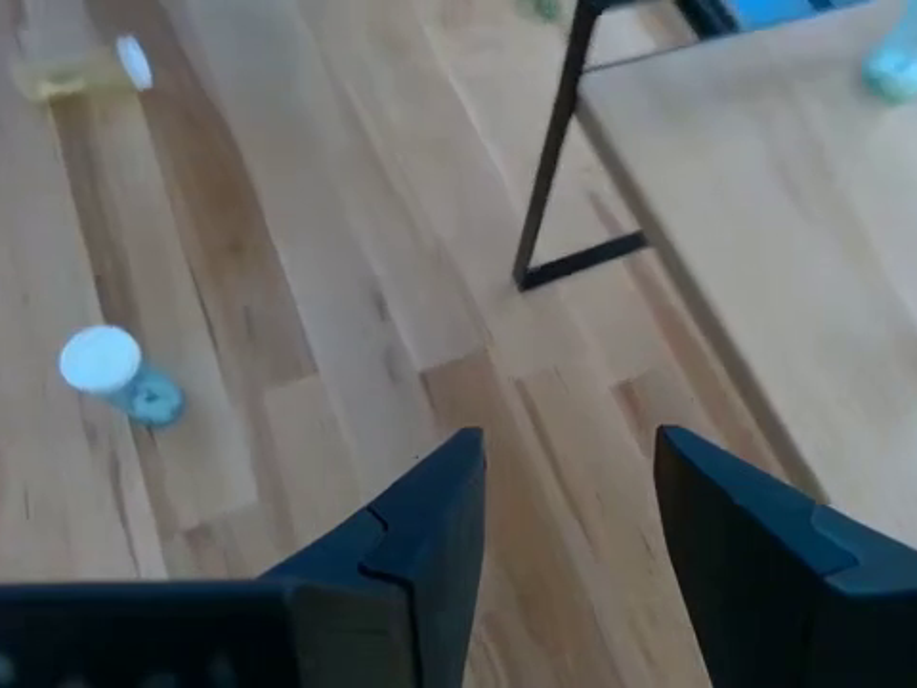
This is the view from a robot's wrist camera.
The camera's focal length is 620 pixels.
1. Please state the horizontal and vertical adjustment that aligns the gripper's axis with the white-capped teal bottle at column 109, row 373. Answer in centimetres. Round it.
left 17, down 4
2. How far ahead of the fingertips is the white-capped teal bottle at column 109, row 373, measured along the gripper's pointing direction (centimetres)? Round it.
12
